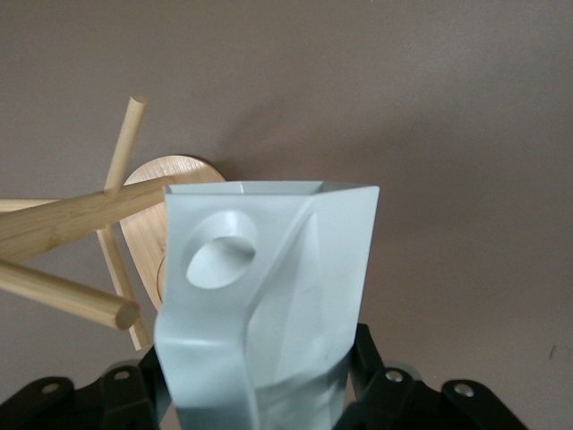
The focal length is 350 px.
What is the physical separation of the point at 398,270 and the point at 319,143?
17.1 centimetres

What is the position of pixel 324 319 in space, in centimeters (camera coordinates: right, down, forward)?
(1.2, 3.5, 12.1)

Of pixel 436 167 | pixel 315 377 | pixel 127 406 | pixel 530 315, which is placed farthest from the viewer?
pixel 530 315

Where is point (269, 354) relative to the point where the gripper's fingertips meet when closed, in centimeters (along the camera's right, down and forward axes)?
(0.4, -2.1, -5.8)

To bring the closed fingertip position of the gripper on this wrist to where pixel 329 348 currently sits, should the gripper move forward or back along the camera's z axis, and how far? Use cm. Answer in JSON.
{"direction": "back", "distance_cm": 3.7}

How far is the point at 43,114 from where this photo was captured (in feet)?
1.193

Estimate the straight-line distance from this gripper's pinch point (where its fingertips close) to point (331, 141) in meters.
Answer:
0.257

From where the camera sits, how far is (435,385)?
428 millimetres

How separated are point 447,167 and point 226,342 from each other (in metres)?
0.355

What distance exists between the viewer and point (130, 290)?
0.228m

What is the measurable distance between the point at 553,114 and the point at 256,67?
1.038ft

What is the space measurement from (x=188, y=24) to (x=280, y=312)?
34.4cm

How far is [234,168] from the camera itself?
1.231 ft

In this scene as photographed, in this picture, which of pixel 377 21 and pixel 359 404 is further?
pixel 377 21

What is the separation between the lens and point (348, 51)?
0.352 m

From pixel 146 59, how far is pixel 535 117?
16.21 inches

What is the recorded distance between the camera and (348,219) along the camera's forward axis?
0.119 m

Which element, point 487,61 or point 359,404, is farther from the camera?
point 487,61

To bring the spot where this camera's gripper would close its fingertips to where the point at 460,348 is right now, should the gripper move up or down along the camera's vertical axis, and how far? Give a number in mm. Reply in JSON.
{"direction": "down", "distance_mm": 95}

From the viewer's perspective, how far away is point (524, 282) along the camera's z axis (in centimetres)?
40.0

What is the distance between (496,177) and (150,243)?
386mm

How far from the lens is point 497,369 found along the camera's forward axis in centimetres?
42.4

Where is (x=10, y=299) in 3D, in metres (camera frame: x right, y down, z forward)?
(-0.329, 0.095, 0.406)

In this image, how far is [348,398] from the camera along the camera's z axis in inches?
10.64

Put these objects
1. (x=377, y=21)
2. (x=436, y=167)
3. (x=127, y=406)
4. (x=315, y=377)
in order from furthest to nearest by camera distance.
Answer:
(x=436, y=167), (x=377, y=21), (x=315, y=377), (x=127, y=406)

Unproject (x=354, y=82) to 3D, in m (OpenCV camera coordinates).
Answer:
(0.067, -0.141, 0.358)

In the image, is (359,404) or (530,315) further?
(530,315)
